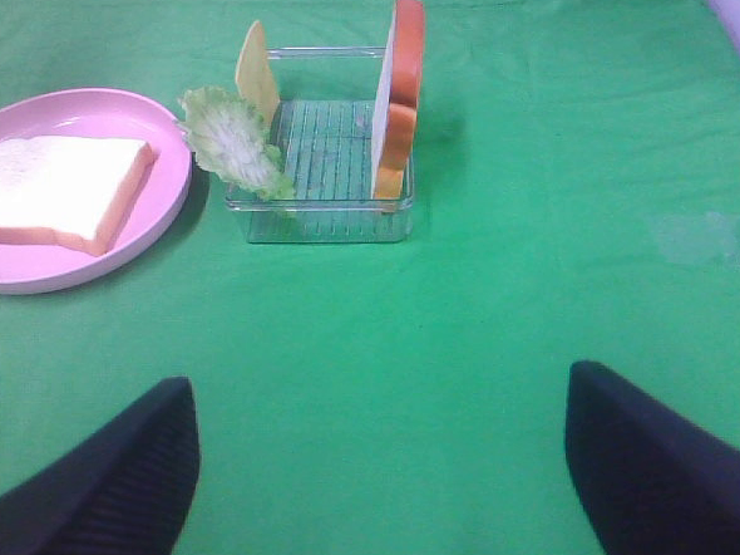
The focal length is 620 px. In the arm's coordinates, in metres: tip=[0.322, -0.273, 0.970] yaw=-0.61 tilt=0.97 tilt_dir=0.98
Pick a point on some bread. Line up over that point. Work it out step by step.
Bread: at (64, 191)
Spot straight below the gripper: below the picture
Gap right in the picture ≈ -0.227 m
Gap up in the picture ≈ 0.261 m
Picture right, in the arm's axes = (cos(yaw), sin(yaw)) = (cos(-0.61), sin(-0.61)) = (0.820, -0.573)
Picture up, in the arm's axes = (-sin(yaw), cos(yaw)) = (0.573, 0.820)
Move = gap right · picture right + gap up · picture up = -0.227 · (0.820, -0.573) + 0.261 · (0.573, 0.820) = (-0.037, 0.344) m
Target = tip + move = (0.322, -0.273) + (-0.037, 0.344) = (0.285, 0.071) m
Distance to move = √((-0.037)² + 0.344²) = 0.346 m
Lined up already (within 0.02 m)? 0.346 ≥ 0.02, so no
